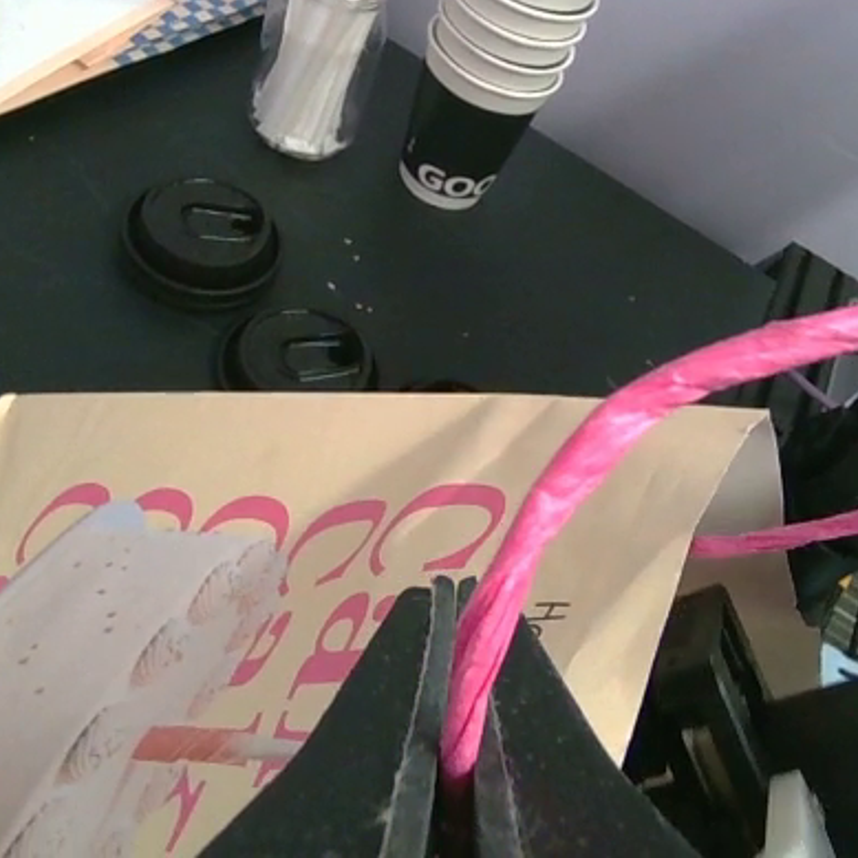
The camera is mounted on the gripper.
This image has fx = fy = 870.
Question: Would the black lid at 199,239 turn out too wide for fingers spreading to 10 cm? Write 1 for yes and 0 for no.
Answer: 0

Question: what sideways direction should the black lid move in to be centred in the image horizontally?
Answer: Right.

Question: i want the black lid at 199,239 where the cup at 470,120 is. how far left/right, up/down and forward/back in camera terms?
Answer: Right: 14.7 cm, up: 8.0 cm, forward: 6.5 cm.

